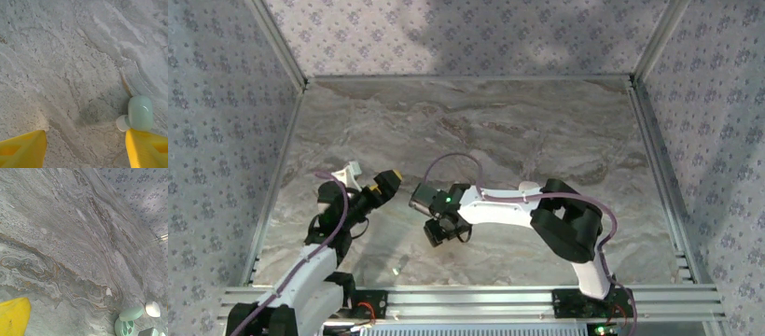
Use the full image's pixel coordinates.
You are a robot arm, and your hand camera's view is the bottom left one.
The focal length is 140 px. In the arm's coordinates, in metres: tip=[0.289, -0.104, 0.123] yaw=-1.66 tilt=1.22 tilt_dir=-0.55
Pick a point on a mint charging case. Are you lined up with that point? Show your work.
Mint charging case: pixel (125, 327)
Where the gripper would land if it went straight down: (22, 316)
Error right in the picture ~ 0.195 m
Error up in the picture ~ -0.003 m
Picture right, in the arm's axes = (cos(yaw), sin(yaw)) = (cos(-1.66), sin(-1.66)) = (-0.089, -0.996)
Picture up, in the arm's axes = (-sin(yaw), cos(yaw)) = (0.996, -0.089)
Move = error right * picture right + error up * picture up = 0.195 * (-0.089, -0.996) + (-0.003) * (0.996, -0.089) = (-0.020, -0.194) m
New position = tip + move = (0.289, -0.104) + (-0.020, -0.194) = (0.269, -0.298) m
Length of the move = sqrt((-0.020)**2 + (-0.194)**2) = 0.195 m
Lined up (within 0.02 m)? 0.195 >= 0.02, so no
